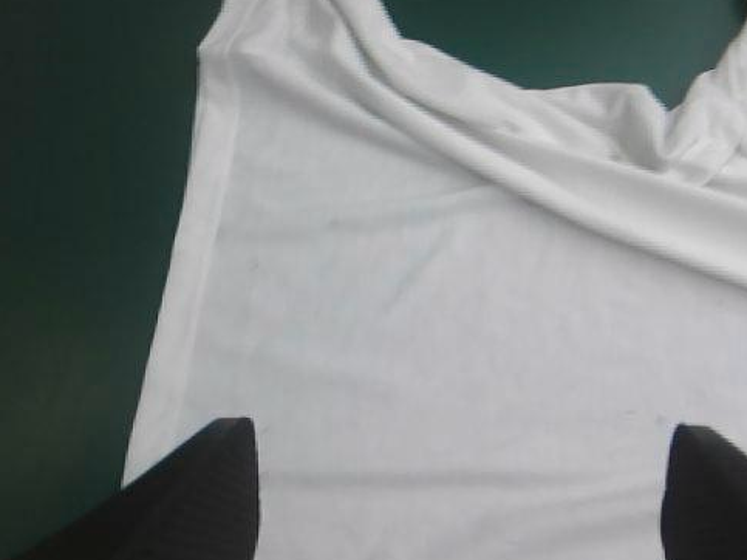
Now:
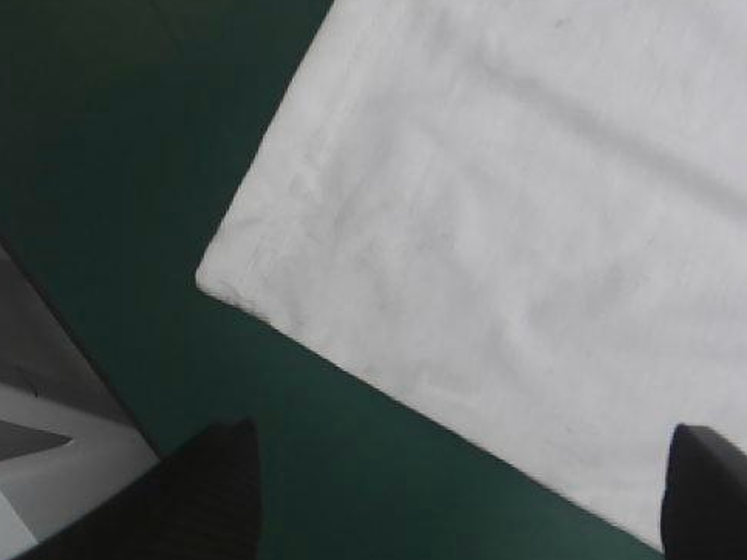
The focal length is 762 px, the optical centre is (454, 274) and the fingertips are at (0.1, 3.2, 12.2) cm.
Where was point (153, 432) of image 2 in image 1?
out of view
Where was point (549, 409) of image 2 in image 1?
out of view
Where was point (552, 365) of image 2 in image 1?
out of view
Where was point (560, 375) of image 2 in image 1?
out of view
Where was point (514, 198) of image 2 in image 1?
[290, 551]
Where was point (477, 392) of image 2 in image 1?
out of view
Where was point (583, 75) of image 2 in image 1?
[294, 454]
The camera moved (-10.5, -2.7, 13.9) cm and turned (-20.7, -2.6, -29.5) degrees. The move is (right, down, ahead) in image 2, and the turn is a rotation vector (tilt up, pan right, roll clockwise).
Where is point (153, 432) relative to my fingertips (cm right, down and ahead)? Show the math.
Same point in image 1: out of view, so can't triangulate
Depth by eye ≈ 26.5 cm
Right of the camera = (x − centre x) × depth / focal length = (153 − 454) × 26.5 / 762 = -10.5 cm
Down from the camera = (y − centre y) × depth / focal length = (432 − 274) × 26.5 / 762 = 5.5 cm
From the fingertips = (right, down, depth) − fingertips = (-10.5, 5.5, 26.5) − (0.1, 3.2, 12.2) = (-10.6, 2.3, 14.3) cm
Between the fingers? no
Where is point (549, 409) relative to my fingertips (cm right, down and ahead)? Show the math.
Same point in image 1: out of view, so can't triangulate
Depth by eye ≈ 25.5 cm
Right of the camera = (x − centre x) × depth / focal length = (549 − 454) × 25.5 / 762 = 3.2 cm
Down from the camera = (y − centre y) × depth / focal length = (409 − 274) × 25.5 / 762 = 4.5 cm
From the fingertips = (right, down, depth) − fingertips = (3.2, 4.5, 25.5) − (0.1, 3.2, 12.2) = (3.1, 1.3, 13.3) cm
Between the fingers? no
